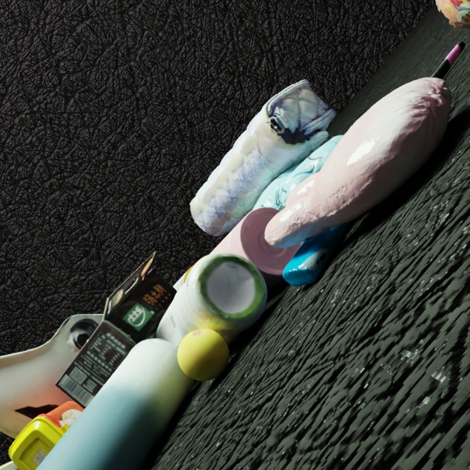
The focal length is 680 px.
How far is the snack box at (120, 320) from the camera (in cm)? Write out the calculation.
Edges: (163, 279), (61, 390)
Actual size ≈ 15.0 cm
Size in pixels = √((163 − 61)² + (390 − 279)²) = 151 px
Depth = focal length × actual size ÷ size in pixels = 680 × 15.0 ÷ 151 = 67.5 cm
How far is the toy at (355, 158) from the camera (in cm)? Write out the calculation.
Edges: (272, 246), (446, 83)
Actual size ≈ 17.0 cm
Size in pixels = √((446 − 272)² + (246 − 83)²) = 238 px
Depth = focal length × actual size ÷ size in pixels = 680 × 17.0 ÷ 238 = 48.6 cm
